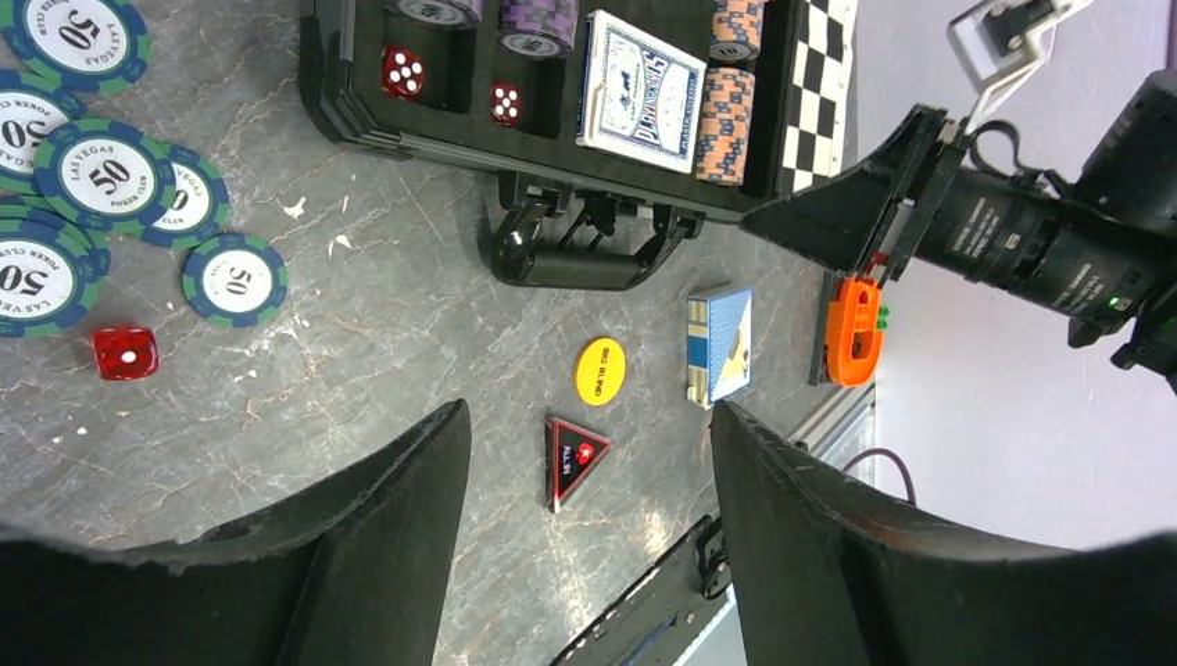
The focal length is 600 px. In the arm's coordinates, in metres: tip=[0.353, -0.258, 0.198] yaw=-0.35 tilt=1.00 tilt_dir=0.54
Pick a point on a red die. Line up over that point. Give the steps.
Red die: pixel (124, 346)
Going straight down, the gripper lands at: (313, 327)
Error right in the picture ~ -0.073 m
Error up in the picture ~ 0.003 m
Picture right, in the arm's axes = (cos(yaw), sin(yaw)) = (cos(-0.35), sin(-0.35)) = (0.939, -0.343)
Picture up, in the arm's axes = (-sin(yaw), cos(yaw)) = (0.343, 0.939)
Move = error right * picture right + error up * picture up = -0.073 * (0.939, -0.343) + 0.003 * (0.343, 0.939) = (-0.068, 0.028) m
Goal = tip + move = (0.353, -0.258) + (-0.068, 0.028) = (0.285, -0.230) m
Length of the move = sqrt((-0.068)**2 + 0.028**2) = 0.074 m
Lined up already (within 0.02 m)? 0.074 >= 0.02, so no
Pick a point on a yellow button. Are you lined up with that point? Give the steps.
Yellow button: pixel (603, 357)
Going straight down, the gripper lands at: (313, 327)
Error right in the picture ~ 0.192 m
Error up in the picture ~ -0.044 m
Picture right, in the arm's axes = (cos(yaw), sin(yaw)) = (cos(-0.35), sin(-0.35)) = (0.939, -0.343)
Picture up, in the arm's axes = (-sin(yaw), cos(yaw)) = (0.343, 0.939)
Move = error right * picture right + error up * picture up = 0.192 * (0.939, -0.343) + (-0.044) * (0.343, 0.939) = (0.165, -0.107) m
Goal = tip + move = (0.353, -0.258) + (0.165, -0.107) = (0.518, -0.365) m
Length of the move = sqrt(0.165**2 + (-0.107)**2) = 0.197 m
Lined up (within 0.02 m)? 0.197 >= 0.02, so no
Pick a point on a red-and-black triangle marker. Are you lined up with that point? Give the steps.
Red-and-black triangle marker: pixel (578, 447)
Going straight down, the gripper lands at: (313, 327)
Error right in the picture ~ 0.165 m
Error up in the picture ~ -0.103 m
Picture right, in the arm's axes = (cos(yaw), sin(yaw)) = (cos(-0.35), sin(-0.35)) = (0.939, -0.343)
Picture up, in the arm's axes = (-sin(yaw), cos(yaw)) = (0.343, 0.939)
Move = error right * picture right + error up * picture up = 0.165 * (0.939, -0.343) + (-0.103) * (0.343, 0.939) = (0.120, -0.153) m
Goal = tip + move = (0.353, -0.258) + (0.120, -0.153) = (0.473, -0.411) m
Length of the move = sqrt(0.120**2 + (-0.153)**2) = 0.194 m
Lined up (within 0.02 m)? 0.194 >= 0.02, so no
